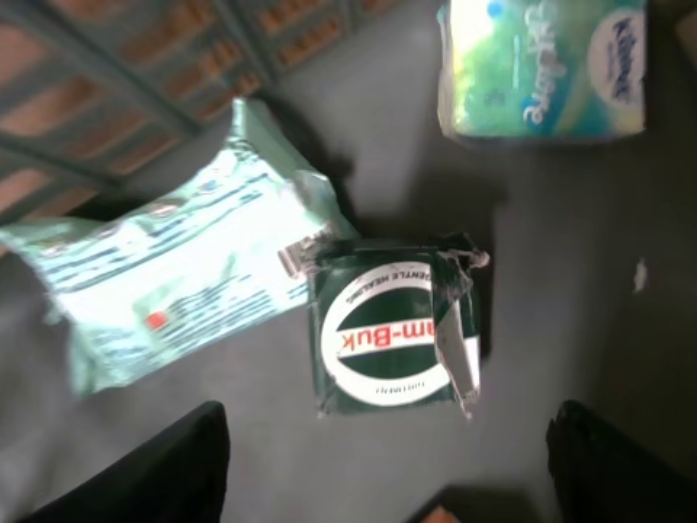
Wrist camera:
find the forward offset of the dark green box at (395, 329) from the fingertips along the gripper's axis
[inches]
2.2in.
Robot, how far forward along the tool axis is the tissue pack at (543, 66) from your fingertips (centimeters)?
10.2cm.
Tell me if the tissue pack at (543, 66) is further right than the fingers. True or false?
True.
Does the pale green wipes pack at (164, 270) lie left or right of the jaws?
Left.
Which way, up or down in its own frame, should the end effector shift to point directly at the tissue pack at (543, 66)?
Up.
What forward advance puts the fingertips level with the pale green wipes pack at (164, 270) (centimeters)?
6.8cm.
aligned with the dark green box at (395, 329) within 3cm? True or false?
True.
